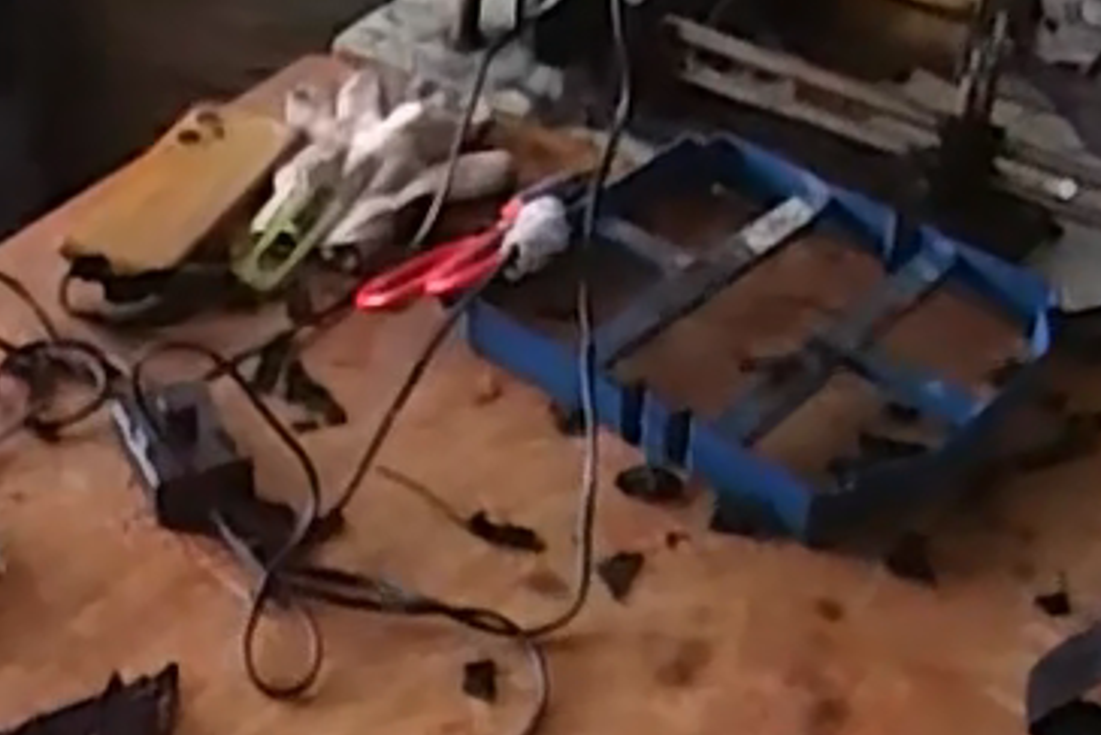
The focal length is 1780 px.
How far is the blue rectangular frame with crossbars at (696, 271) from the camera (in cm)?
89.7
